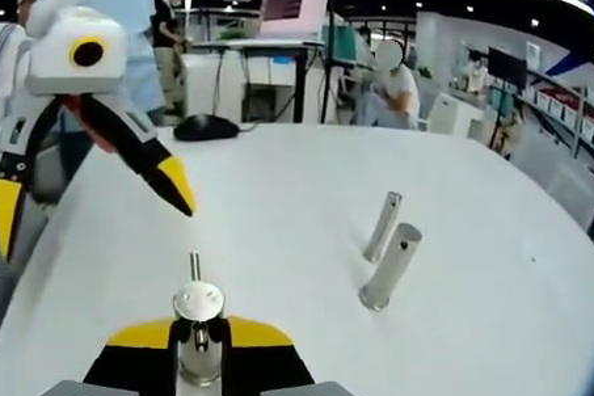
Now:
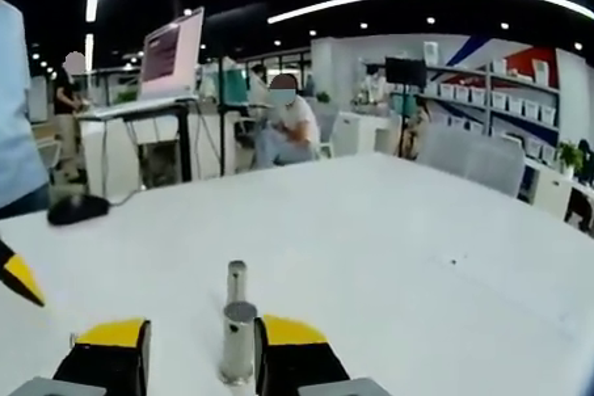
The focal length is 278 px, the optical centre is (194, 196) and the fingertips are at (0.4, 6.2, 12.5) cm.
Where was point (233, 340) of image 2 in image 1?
[396, 259]
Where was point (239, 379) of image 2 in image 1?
[375, 305]
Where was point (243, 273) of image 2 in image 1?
[399, 205]
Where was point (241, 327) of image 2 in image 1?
[410, 244]
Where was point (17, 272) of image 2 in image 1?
[171, 173]
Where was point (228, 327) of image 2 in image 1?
[394, 246]
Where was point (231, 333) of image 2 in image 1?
[398, 251]
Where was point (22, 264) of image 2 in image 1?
[177, 166]
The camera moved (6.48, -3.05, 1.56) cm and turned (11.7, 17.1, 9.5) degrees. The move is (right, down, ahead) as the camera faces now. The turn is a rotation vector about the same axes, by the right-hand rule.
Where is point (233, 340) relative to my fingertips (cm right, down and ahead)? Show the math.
Same point in image 1: (396, 259)
Lens distortion: too large to triangulate
Depth by eye: about 13.9 cm
Right of the camera: about 2.2 cm
Down from the camera: about 8.0 cm
Offset = (right, down, depth) - fingertips = (2.2, 8.0, 13.9) - (0.4, 6.2, 12.5) = (1.8, 1.8, 1.4) cm
Would closing now pinch that exact spot? no
